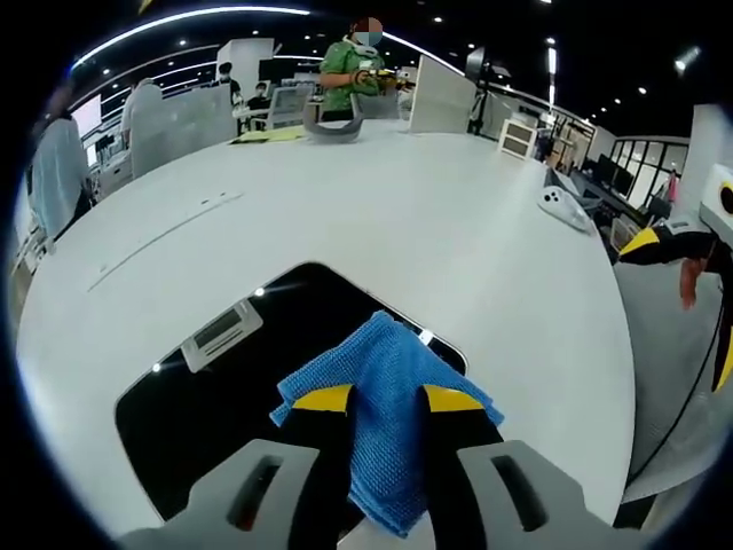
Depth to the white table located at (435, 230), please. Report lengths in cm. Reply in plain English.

Relative to the camera, the white table located at (435, 230) sits at a depth of 28.6 centimeters.

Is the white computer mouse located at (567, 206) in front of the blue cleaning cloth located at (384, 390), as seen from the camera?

No

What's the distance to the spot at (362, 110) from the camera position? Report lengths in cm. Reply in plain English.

Measured from the camera, the spot at (362, 110) is 118.3 centimeters away.

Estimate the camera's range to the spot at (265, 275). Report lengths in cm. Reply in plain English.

From the viewpoint of this photo, the spot at (265, 275) is 20.1 centimeters away.

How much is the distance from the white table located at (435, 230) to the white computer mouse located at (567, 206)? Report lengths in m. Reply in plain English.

The 3D distance between the white table located at (435, 230) and the white computer mouse located at (567, 206) comes to 0.348 meters.

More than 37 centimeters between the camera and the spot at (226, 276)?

No

